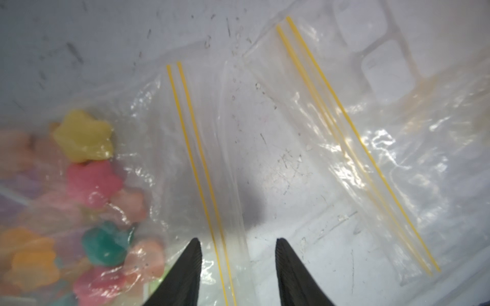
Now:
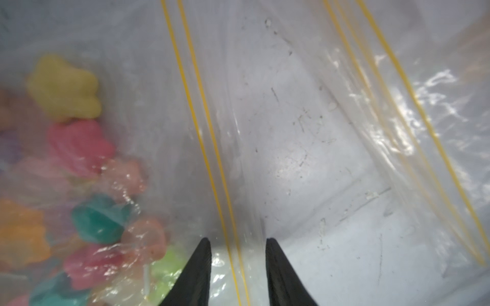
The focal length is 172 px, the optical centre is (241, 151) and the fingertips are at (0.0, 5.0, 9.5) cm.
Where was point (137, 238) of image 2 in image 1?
[139, 259]
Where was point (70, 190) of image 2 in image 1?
[82, 219]
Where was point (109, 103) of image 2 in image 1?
[120, 146]
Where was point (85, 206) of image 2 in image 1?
[95, 233]
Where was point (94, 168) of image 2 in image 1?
[104, 200]
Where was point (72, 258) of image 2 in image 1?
[81, 281]
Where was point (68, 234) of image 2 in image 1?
[78, 259]
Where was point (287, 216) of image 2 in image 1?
[273, 236]
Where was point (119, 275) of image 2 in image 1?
[121, 294]
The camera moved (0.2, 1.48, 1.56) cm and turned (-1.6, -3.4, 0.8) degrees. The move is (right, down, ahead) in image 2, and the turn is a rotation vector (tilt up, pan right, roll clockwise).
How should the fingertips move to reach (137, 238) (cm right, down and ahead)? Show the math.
Match in image 1: (139, 259)
Lens distortion: small
With the camera's turn undone = (139, 259) rotated by (1.6, 3.4, -0.8) degrees = (155, 250)
Disparity in x = 155 - 137 = 18 px
Pixels from centre = 155 - 241 = -86 px
Depth = (focal length × move right - pixels from centre × move ahead) / disparity = (172 × 0.2 - (-86) × 1.56) / 18 = (34.4 - (-134.16)) / 18 = 168.56 / 18 = 9.4 cm
Right of the camera ≈ -5.6 cm
Down from the camera ≈ 4.4 cm
Offset = (right, down, depth) - fingertips = (-5.6, 4.4, 9.4) - (0.0, 5.0, 9.5) = (-5.6, -0.6, -0.1) cm
Between the fingers? no
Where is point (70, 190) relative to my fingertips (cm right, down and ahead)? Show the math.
Match in image 1: (82, 219)
Lens distortion: small
With the camera's turn undone = (82, 219) rotated by (1.6, 3.4, -0.8) degrees = (102, 212)
Disparity in x = 102 - 70 = 32 px
Pixels from centre = 102 - 241 = -139 px
Depth = (focal length × move right - pixels from centre × move ahead) / disparity = (172 × 0.2 - (-139) × 1.56) / 32 = (34.4 - (-216.84)) / 32 = 251.24 / 32 = 7.9 cm
Right of the camera = (x - centre x) × depth / focal length = (70 - 241) × 7.9 / 172 = -7.9 cm
Down from the camera = (y - centre y) × depth / focal length = (190 - 151) × 7.9 / 172 = 1.8 cm
Offset = (right, down, depth) - fingertips = (-7.9, 1.8, 7.9) - (0.0, 5.0, 9.5) = (-7.9, -3.2, -1.6) cm
Between the fingers? no
